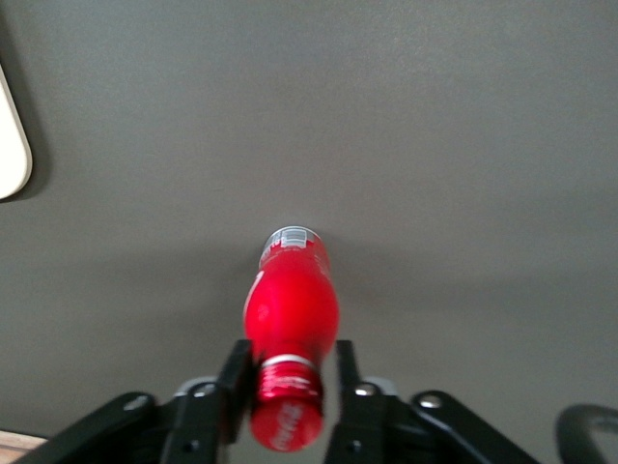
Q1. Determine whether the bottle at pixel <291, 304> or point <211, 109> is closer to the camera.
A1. The closer one is the bottle at pixel <291, 304>.

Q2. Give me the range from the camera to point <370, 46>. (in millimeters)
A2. I'd say 266 millimeters.

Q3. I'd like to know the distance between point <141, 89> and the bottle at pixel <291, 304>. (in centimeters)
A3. Roughly 21.3 centimeters.

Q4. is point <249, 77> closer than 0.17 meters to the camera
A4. no

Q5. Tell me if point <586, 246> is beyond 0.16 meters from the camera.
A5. yes

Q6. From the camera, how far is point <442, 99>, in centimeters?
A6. Somewhere near 27.5 centimeters.

